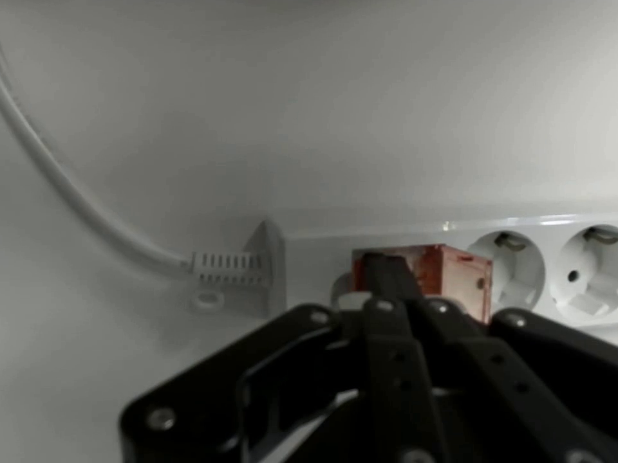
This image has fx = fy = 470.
Give me the range from the camera to the switch at 467,280. Use cm.
16.9
i need the depth for the surface at 382,386
Use cm.
8.8
In this picture, how far from the camera is the surface at 150,75 (cm)?
17.8
Please give distance of the surface at 54,208 from the surface at 150,75. Use cm.
6.3
How far does the surface at 560,247 lie from the point of view of this shot (cm)?
18.3
is the surface at 54,208 behind the surface at 405,328 depth-wise
True or false?
True
For the log: distance between the switch at 467,280 and the surface at 596,71 (cm)?
12.7
Does the gap between the lens and the surface at 596,71 exceed 30 centimeters? True or false?
False
